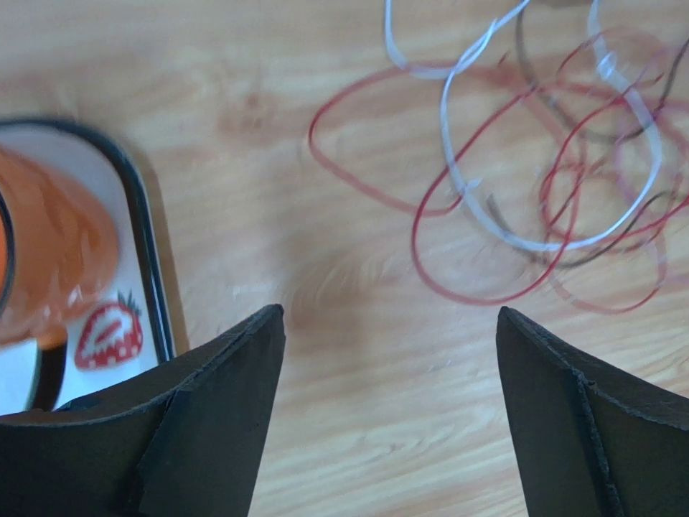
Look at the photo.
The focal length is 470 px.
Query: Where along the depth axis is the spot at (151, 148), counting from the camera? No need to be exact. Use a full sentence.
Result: From the lens, the spot at (151, 148) is about 10 inches away.
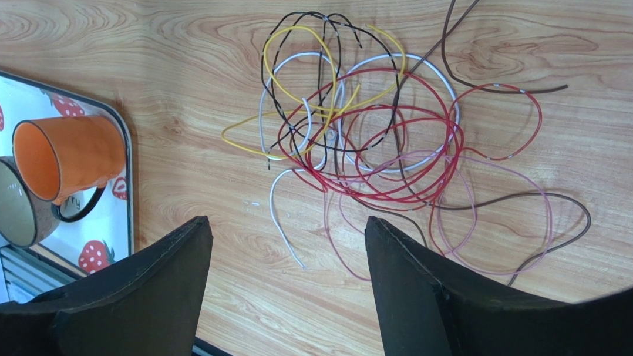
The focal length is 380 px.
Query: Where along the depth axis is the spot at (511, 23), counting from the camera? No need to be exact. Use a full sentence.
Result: From the lens, the spot at (511, 23) is about 10 inches away.
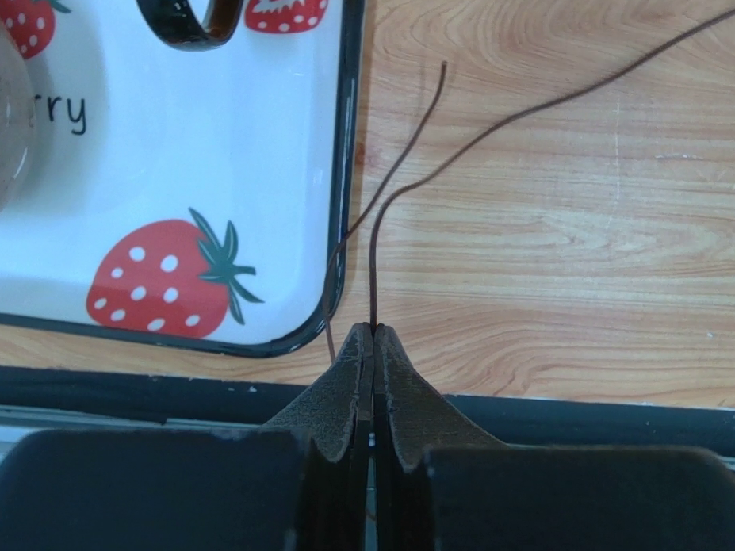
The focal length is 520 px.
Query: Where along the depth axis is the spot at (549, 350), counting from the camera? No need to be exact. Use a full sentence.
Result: From the lens, the spot at (549, 350) is about 10 inches away.
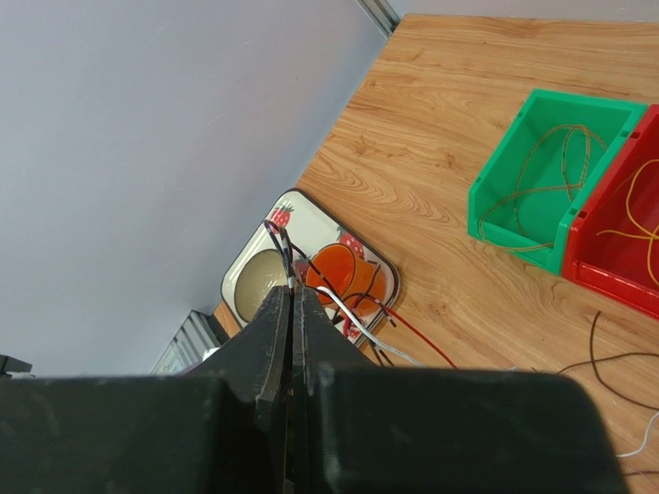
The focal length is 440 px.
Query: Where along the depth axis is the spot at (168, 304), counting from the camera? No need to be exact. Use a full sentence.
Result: From the lens, the spot at (168, 304) is about 36 inches away.
